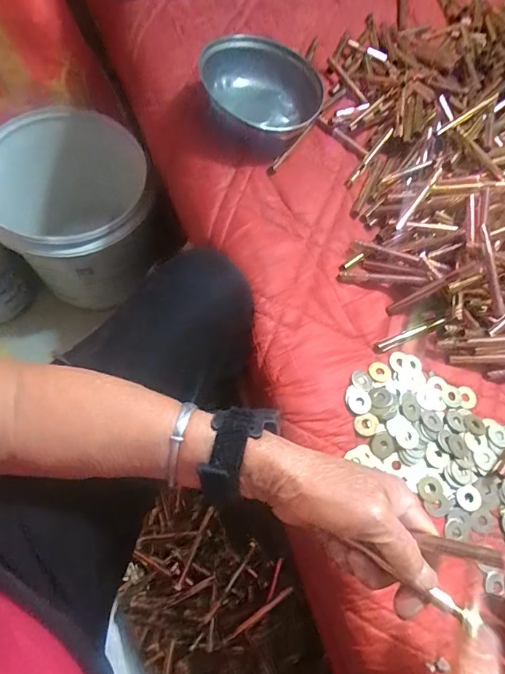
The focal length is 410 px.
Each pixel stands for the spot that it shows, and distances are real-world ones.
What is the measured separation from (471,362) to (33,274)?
681mm

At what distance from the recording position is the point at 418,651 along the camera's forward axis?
12.50 inches

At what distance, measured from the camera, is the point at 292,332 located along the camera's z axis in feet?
1.318

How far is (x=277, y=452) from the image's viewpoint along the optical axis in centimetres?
27.1

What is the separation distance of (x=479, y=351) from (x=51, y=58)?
799 mm

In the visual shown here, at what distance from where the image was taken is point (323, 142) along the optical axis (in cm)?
49.1

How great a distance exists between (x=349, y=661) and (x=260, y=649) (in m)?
0.257

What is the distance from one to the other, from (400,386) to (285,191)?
0.793 ft

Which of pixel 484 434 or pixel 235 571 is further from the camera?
pixel 235 571

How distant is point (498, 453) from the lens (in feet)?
1.253

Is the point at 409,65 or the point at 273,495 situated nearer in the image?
the point at 273,495

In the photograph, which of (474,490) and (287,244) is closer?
(474,490)

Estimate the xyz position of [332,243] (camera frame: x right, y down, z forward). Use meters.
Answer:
(0.088, -0.102, 0.451)

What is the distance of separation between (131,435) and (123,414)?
0.016 metres

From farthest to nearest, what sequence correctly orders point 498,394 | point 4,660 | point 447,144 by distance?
1. point 447,144
2. point 498,394
3. point 4,660

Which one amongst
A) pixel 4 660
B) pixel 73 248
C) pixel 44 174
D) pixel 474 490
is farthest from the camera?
pixel 44 174

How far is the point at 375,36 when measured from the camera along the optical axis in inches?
22.39

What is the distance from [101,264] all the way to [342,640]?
617mm

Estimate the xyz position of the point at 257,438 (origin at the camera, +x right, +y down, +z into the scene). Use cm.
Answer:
(0.4, 6.8, 27.9)

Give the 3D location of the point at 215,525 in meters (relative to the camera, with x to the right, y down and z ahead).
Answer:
(-0.052, 0.262, 0.577)

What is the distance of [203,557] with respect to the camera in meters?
0.554

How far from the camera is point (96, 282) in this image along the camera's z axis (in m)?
0.749

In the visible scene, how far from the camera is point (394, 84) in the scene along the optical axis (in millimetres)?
504
